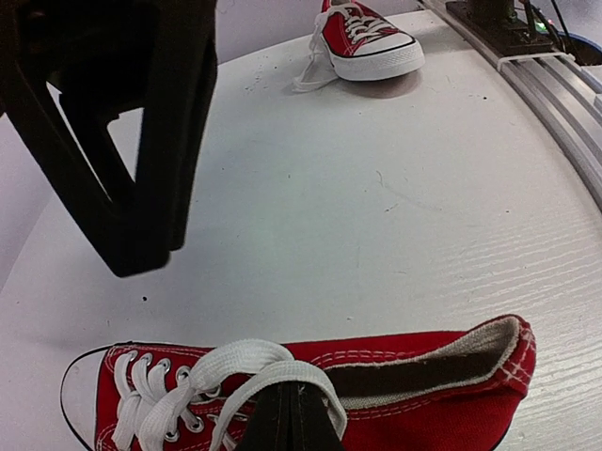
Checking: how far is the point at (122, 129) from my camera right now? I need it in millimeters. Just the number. 527
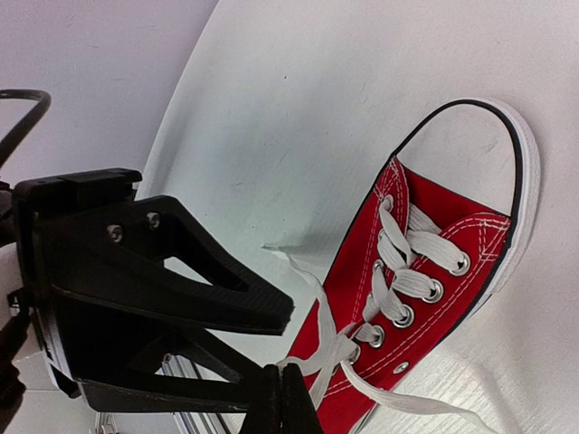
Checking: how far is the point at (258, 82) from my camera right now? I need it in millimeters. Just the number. 323
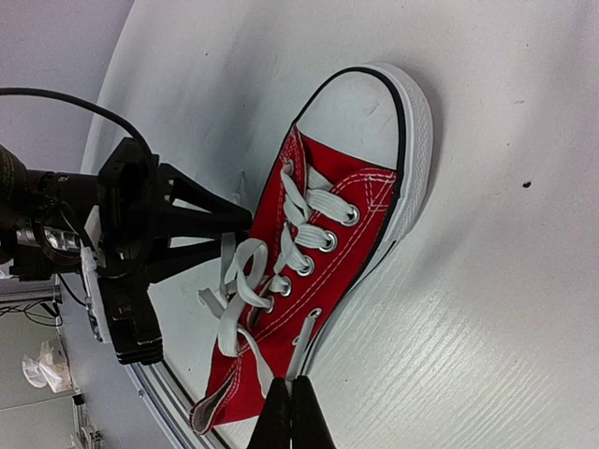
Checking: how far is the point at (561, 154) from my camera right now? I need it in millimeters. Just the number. 118
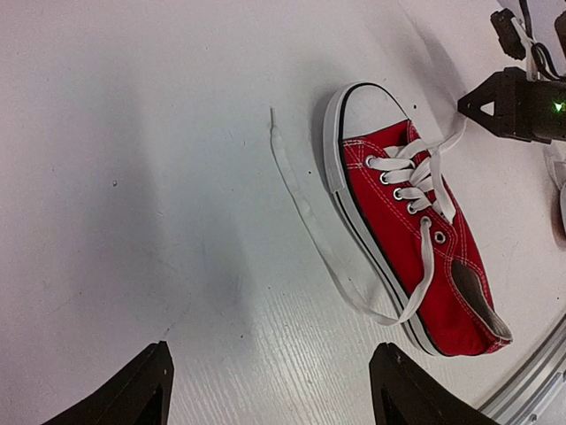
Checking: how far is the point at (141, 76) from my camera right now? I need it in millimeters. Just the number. 240
